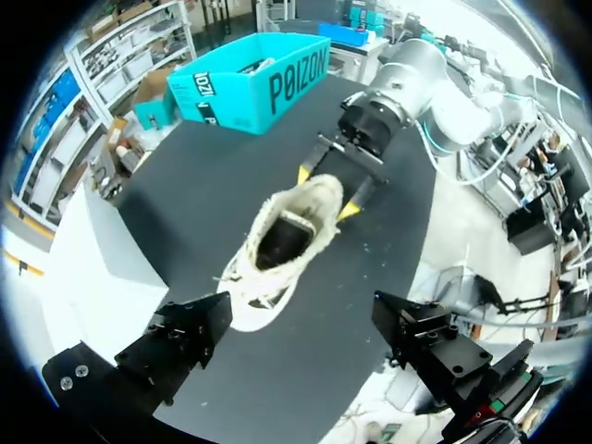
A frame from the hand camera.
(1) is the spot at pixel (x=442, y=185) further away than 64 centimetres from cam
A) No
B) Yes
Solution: B
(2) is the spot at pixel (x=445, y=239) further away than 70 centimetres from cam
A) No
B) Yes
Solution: B
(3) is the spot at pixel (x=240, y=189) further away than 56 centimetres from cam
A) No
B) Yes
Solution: A
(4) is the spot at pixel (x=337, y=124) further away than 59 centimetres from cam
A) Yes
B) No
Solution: B
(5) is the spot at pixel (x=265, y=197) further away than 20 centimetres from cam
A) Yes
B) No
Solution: A
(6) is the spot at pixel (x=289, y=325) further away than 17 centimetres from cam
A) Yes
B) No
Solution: A
